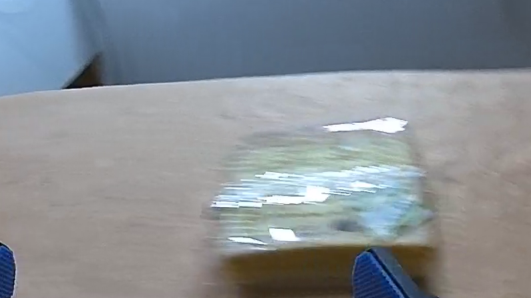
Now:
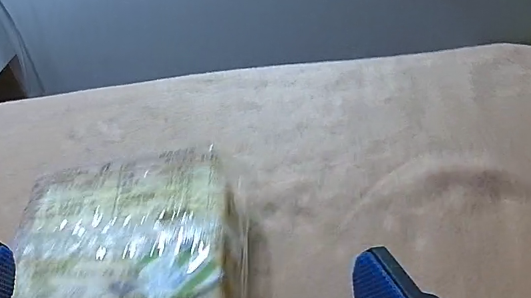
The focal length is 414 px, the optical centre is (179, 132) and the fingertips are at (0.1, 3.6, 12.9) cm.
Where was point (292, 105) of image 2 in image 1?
[426, 102]
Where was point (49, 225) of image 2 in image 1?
[261, 179]
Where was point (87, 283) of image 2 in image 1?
[310, 222]
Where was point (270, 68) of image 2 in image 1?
[399, 72]
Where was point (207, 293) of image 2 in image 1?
[423, 226]
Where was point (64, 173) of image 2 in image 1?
[268, 136]
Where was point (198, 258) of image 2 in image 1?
[409, 201]
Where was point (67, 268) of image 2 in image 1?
[288, 211]
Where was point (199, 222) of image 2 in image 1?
[405, 174]
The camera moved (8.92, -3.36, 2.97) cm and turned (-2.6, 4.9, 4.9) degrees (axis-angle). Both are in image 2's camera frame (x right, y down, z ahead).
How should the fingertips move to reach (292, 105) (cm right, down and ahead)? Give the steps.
Match in image 1: (426, 102)
Lens distortion: too large to triangulate
Depth by eye ≈ 26.4 cm
Right of the camera ≈ 7.4 cm
Down from the camera ≈ -1.8 cm
Offset = (right, down, depth) - fingertips = (7.4, -1.8, 26.4) - (0.1, 3.6, 12.9) = (7.3, -5.4, 13.5) cm
Would the fingertips close on that exact spot? no
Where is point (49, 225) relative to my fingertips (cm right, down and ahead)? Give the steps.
Match in image 1: (261, 179)
Lens distortion: small
Without the rotation = (261, 179) rotated by (2.6, -4.9, -4.9) degrees = (227, 154)
Parallax in x = 227 - 49 = 178 px
Pixels from centre = 227 - 179 = 48 px
Depth = (focal length · move right - pixels from centre · move ahead) / parallax = (414 · 8.92 - 48 · 2.97) / 178 = (3692.88 - 142.56) / 178 = 3550.32 / 178 = 19.9 cm
Right of the camera ≈ -6.6 cm
Down from the camera ≈ 4.7 cm
Offset = (right, down, depth) - fingertips = (-6.6, 4.7, 19.9) - (0.1, 3.6, 12.9) = (-6.7, 1.1, 7.0) cm
Would the fingertips close on that exact spot? no
